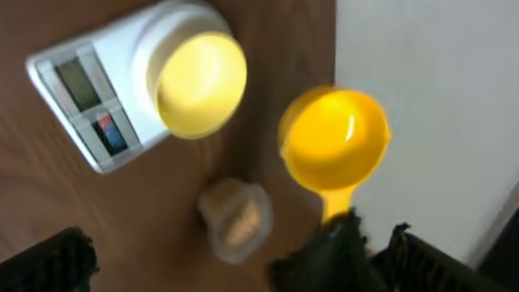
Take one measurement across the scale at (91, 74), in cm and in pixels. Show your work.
Real size ≈ 21.3 cm
Opposite edges: (60, 120), (223, 18)
Size in the image = √((223 − 60)² + (120 − 18)²) = 192 px
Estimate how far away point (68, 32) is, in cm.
32.1
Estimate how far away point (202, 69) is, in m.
0.40
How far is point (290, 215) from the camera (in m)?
0.88
